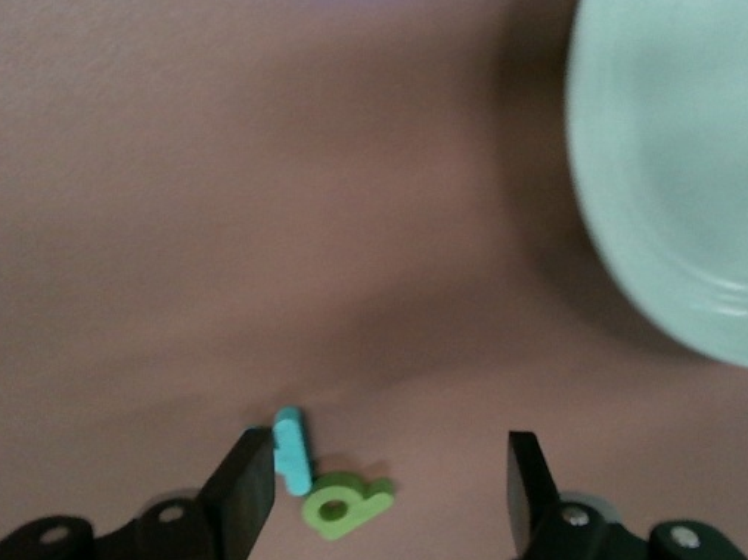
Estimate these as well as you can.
Q1. Tell me the horizontal and vertical moves to align the end effector with the green plate at [738, 12].
A1. right 10.4 centimetres, then up 13.0 centimetres

Q2. How far into the scene is the green plate at [738, 12], counting from the camera?
A2. 17.2 centimetres

